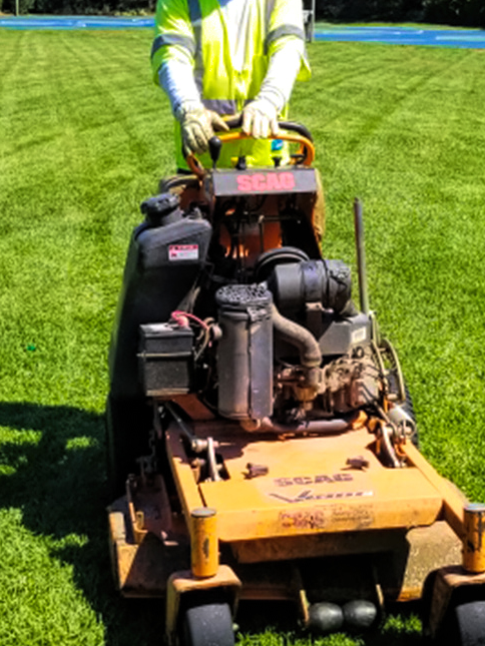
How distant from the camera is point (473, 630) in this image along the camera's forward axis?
369 cm

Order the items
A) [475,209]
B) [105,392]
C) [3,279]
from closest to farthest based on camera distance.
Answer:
[105,392] → [3,279] → [475,209]

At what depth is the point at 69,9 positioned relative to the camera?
75.3 meters

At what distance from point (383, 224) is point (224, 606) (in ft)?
22.5

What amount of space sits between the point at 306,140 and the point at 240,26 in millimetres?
592

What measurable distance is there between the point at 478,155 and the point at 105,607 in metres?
10.5

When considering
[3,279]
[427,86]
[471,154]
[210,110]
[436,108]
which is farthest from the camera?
[427,86]

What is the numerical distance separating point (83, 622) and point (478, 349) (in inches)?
144

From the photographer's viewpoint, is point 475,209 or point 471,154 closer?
point 475,209

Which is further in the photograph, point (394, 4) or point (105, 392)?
point (394, 4)

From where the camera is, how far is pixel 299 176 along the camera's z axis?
13.8 ft

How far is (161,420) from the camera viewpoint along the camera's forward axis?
455 cm

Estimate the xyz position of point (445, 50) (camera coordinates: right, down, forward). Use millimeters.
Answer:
(6193, -8320, 36669)

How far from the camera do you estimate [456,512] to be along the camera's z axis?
3.73 metres

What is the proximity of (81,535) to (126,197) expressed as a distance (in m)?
6.85

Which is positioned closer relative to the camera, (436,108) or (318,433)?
(318,433)

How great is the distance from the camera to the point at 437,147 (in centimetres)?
1429

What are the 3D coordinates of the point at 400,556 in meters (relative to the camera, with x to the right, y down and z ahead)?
(0.53, 0.78, 4.03)

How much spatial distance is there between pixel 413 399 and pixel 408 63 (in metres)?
24.7

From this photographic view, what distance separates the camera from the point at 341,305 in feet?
14.0

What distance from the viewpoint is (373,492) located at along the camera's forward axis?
3805mm

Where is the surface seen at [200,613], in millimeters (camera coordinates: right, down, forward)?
(-125, 873, 3619)

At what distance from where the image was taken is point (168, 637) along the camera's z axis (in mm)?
3808
